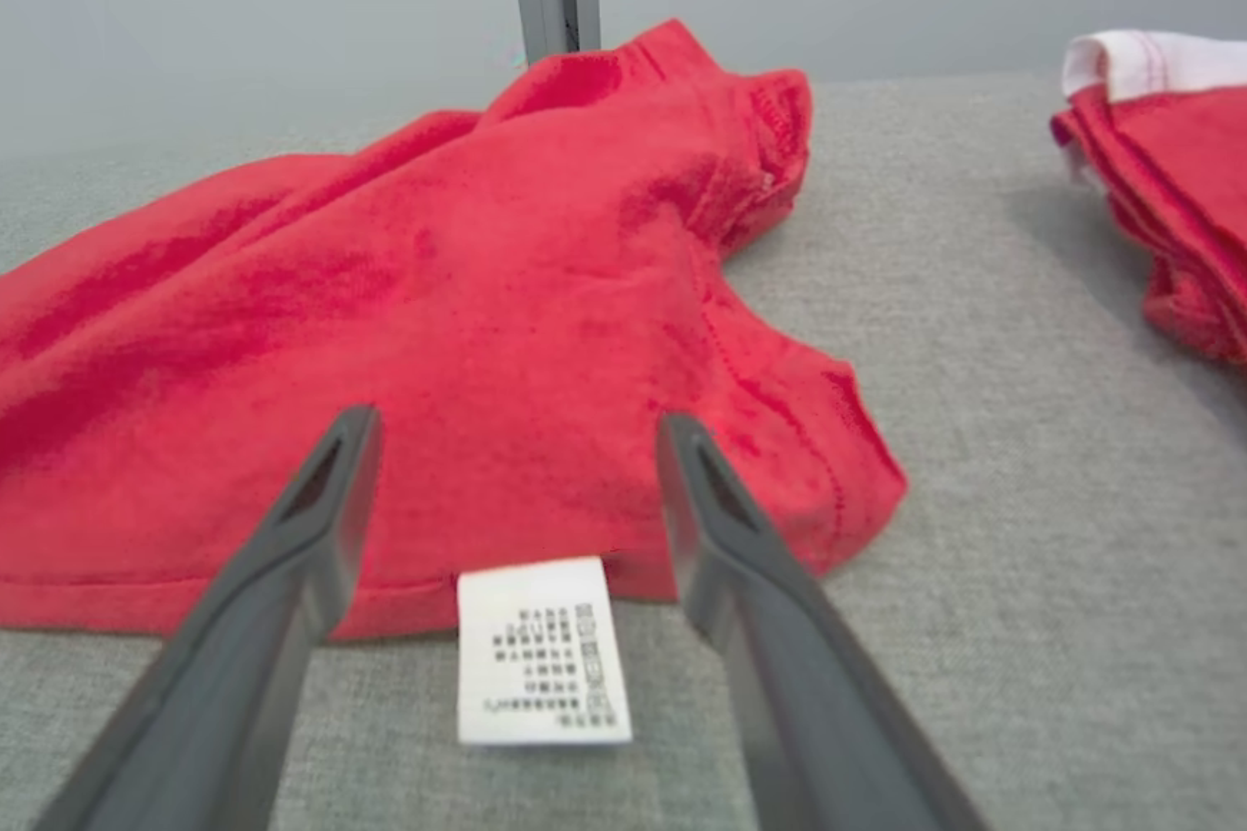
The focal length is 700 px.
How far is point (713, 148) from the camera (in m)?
0.178
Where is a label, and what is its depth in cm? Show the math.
Location: (544, 652)
Edges: (544, 563), (544, 744)
Span in pixels = 744 − 563 = 181 px
Physical span ≈ 2.9 cm
Distance = focal length × physical span ÷ span in pixels = 700 × 2.9 ÷ 181 = 11.2 cm
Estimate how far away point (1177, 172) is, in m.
0.162
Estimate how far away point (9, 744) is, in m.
0.133
